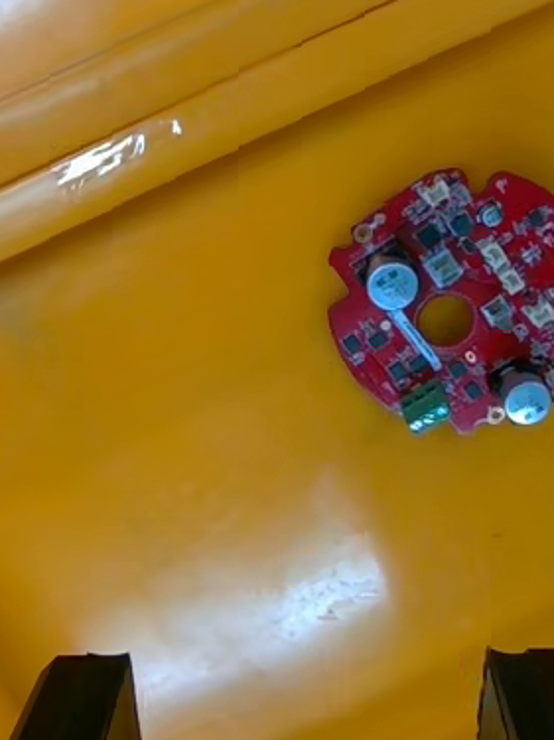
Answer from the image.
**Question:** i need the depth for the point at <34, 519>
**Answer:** around 0.278 meters

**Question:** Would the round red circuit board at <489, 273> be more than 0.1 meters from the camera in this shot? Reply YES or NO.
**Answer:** YES

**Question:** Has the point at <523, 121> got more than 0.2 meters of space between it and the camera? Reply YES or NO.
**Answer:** YES

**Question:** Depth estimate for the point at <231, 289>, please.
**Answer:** around 0.254 meters

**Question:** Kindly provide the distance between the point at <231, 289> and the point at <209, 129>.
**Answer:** around 0.085 meters

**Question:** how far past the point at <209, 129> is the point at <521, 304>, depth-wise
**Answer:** around 0.080 meters

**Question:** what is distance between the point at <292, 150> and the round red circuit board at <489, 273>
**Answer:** around 0.076 meters

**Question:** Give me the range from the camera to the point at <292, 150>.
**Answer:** around 0.240 meters

